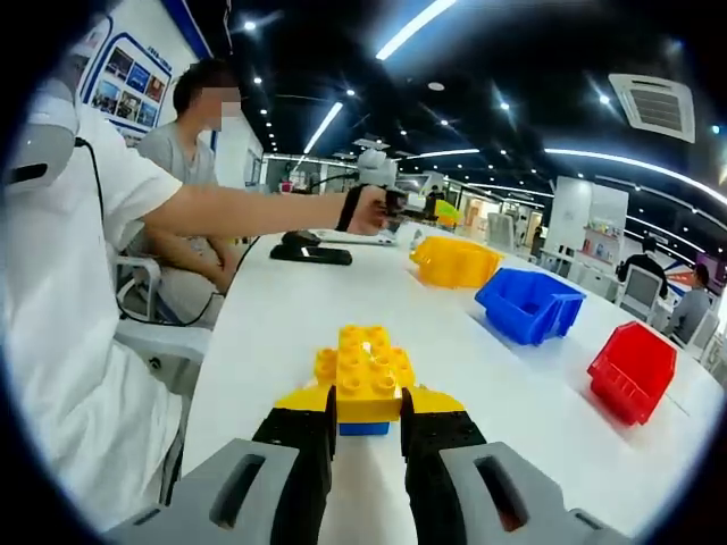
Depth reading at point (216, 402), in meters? Approximately 0.129 meters.
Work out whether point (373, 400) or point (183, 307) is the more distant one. Point (183, 307).
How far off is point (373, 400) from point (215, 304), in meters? Approximately 0.628 meters.
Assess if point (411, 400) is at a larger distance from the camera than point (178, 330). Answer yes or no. No.
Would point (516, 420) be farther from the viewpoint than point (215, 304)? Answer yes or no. No.
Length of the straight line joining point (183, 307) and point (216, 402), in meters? Approximately 0.598 meters.
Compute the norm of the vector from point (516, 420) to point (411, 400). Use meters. Approximately 0.137 meters.
